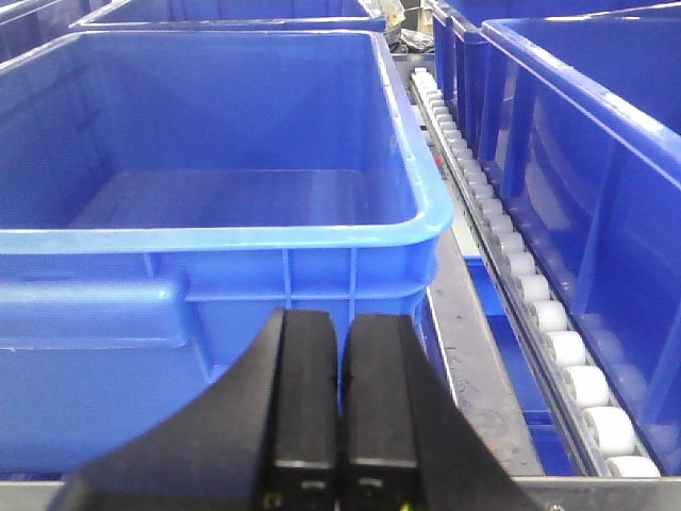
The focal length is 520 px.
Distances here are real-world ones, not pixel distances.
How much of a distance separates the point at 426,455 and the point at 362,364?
0.076ft

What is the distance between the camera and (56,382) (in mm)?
232

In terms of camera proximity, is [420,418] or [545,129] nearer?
[420,418]

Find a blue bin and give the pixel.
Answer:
(212, 225)

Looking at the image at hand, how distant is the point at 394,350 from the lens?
3.87 inches

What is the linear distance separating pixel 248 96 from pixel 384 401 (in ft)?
1.716

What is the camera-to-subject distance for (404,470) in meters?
0.073

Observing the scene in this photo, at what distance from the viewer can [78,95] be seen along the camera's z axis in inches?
20.66

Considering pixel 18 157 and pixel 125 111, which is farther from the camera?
pixel 125 111

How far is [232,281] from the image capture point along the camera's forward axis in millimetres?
202

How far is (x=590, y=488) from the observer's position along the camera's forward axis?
263 millimetres

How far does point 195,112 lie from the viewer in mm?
578

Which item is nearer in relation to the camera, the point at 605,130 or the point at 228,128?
the point at 605,130

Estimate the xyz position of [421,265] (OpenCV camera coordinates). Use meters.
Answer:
(0.036, 0.013, 0.203)

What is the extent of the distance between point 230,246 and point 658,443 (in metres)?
0.264

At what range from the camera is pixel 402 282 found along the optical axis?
0.207m

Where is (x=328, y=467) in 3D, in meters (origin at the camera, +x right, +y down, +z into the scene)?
(0.000, 0.033, 0.074)

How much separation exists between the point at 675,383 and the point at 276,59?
445 millimetres
